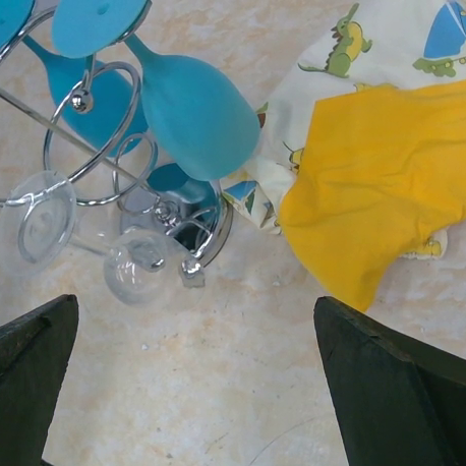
fingertip plane to the yellow cloth located at [400, 173] (cm) = 19.7
the dinosaur-print cloth located at [369, 46] side-to-side offset (cm; count right as positive) = 16.3
the yellow cloth located at [400, 173] L/R = right
depth at the dinosaur-print cloth located at [369, 46] (cm) = 38.2
